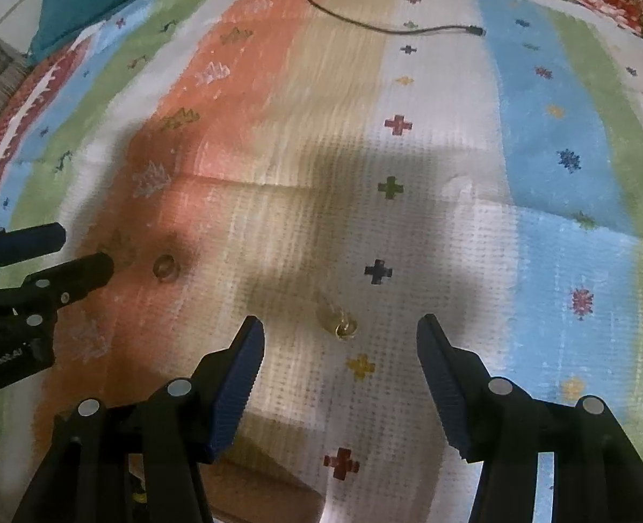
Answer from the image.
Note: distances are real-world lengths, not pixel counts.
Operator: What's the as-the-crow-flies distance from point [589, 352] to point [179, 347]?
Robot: About 25.8 cm.
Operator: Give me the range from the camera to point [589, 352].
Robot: Approximately 15.2 cm.
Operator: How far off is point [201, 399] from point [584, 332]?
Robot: I get 21.2 cm.
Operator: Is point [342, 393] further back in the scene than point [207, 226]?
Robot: no
